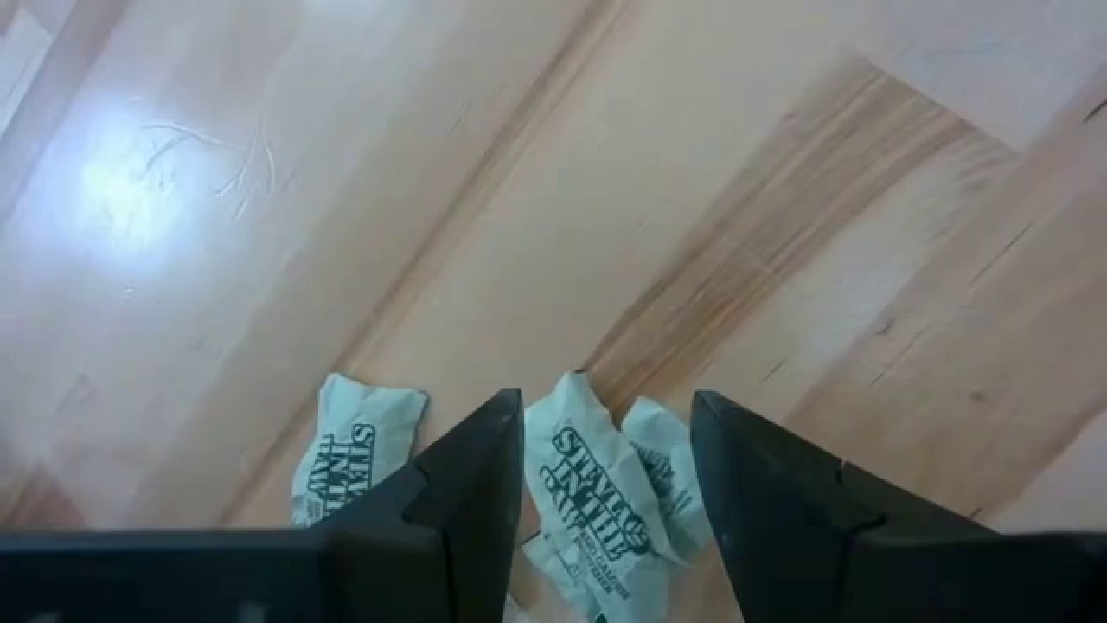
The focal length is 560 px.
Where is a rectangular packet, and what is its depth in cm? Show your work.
Location: (585, 473)
Endpoints: (544, 528), (649, 482)
Size in pixels = sqrt((649 - 544)^2 + (528 - 482)^2) = 115 px
Physical size ≈ 2.8 cm
Distance = focal length * physical size / size in pixels = 560 * 2.8 / 115 = 13.6 cm
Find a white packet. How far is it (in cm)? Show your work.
Location: (654, 430)
Endpoints: (640, 397), (705, 544)
Size in pixels = sqrt((705 - 640)^2 + (544 - 397)^2) = 161 px
Physical size ≈ 3.7 cm
Distance = focal length * physical size / size in pixels = 560 * 3.7 / 161 = 12.9 cm
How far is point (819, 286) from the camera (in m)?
0.126
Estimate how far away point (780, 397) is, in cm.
12.8
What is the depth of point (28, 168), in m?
0.198
